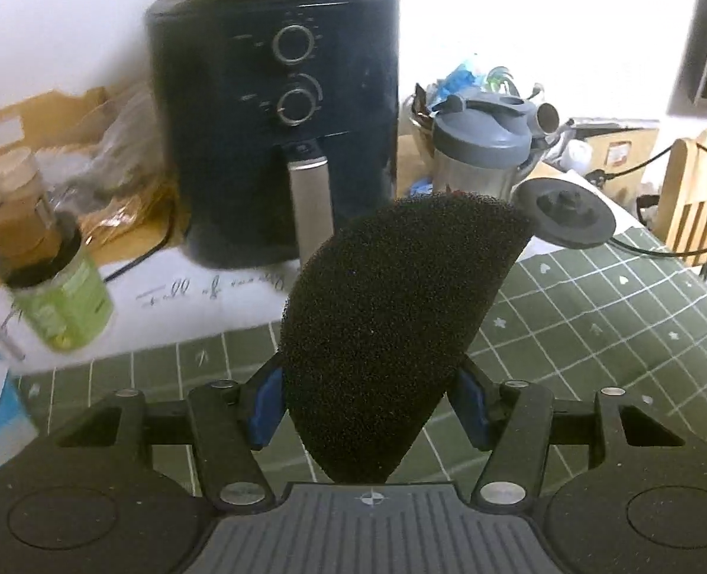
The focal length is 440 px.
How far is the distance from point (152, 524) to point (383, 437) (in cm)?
8.1

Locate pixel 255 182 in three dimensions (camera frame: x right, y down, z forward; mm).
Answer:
(-85, -90, 369)

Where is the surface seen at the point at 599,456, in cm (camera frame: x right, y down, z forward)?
(4.4, 3.1, 6.6)

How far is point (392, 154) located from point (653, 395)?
0.357 meters

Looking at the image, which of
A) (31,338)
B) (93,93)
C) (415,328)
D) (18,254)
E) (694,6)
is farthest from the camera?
(694,6)

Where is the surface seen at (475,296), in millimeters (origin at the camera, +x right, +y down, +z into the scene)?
(31, 3, 108)

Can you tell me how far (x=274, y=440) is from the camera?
0.326m

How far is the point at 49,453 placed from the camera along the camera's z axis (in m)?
0.060

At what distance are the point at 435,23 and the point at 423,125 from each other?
32.1cm

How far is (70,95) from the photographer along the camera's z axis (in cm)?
54.6

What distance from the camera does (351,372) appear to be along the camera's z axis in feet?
0.385

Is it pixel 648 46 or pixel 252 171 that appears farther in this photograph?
pixel 648 46

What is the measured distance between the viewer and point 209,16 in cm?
27.2

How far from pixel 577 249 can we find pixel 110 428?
1.722ft

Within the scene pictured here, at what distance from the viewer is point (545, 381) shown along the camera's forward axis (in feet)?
1.175

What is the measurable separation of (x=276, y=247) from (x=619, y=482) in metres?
0.401

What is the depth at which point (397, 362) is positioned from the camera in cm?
11.5

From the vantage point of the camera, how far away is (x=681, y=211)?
1.624 ft

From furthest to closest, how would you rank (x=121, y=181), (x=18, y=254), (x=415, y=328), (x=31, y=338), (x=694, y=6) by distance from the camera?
(x=694, y=6) > (x=121, y=181) > (x=31, y=338) > (x=18, y=254) > (x=415, y=328)

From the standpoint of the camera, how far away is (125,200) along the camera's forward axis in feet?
1.665

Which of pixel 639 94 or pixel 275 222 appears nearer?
pixel 275 222

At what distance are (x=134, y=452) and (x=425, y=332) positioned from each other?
75 millimetres

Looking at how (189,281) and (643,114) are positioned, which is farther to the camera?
(643,114)
